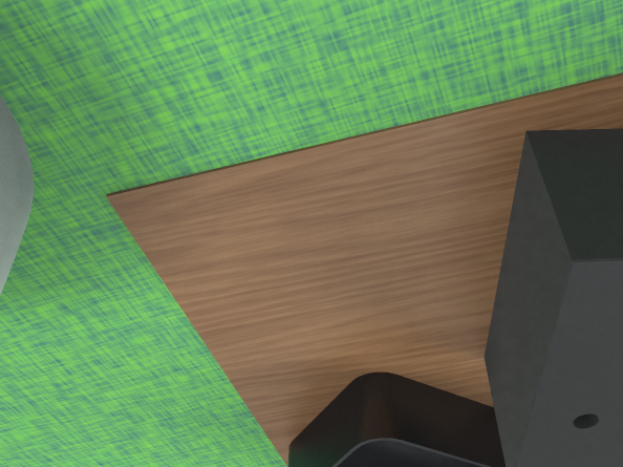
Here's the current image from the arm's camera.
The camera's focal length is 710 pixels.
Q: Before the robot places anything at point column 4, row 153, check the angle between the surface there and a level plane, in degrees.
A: 87 degrees
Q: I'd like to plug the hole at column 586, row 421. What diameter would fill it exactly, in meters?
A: 0.009m
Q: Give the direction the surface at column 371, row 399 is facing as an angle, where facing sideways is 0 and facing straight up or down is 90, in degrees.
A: 0 degrees
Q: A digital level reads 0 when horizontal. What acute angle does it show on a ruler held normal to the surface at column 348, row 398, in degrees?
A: 0 degrees
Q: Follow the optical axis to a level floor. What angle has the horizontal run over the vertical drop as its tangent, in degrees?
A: 44 degrees
